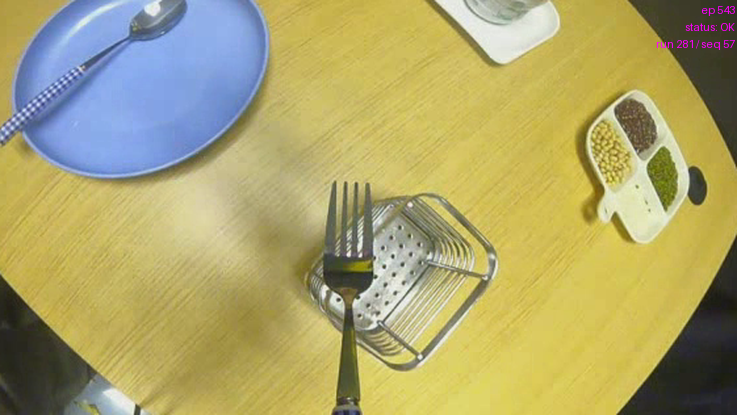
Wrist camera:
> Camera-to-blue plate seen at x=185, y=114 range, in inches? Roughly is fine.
12 inches
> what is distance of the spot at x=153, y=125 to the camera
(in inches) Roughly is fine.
12 inches
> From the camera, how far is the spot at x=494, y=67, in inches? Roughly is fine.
15 inches
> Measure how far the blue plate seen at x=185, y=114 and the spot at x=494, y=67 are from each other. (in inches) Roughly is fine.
11 inches
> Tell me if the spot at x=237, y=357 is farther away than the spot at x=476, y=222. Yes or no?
No
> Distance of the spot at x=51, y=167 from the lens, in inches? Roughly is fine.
11 inches
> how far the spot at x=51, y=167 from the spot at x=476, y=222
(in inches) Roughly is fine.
14 inches
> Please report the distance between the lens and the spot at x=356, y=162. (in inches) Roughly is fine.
13 inches
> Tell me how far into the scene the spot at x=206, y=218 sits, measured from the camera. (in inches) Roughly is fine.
12 inches
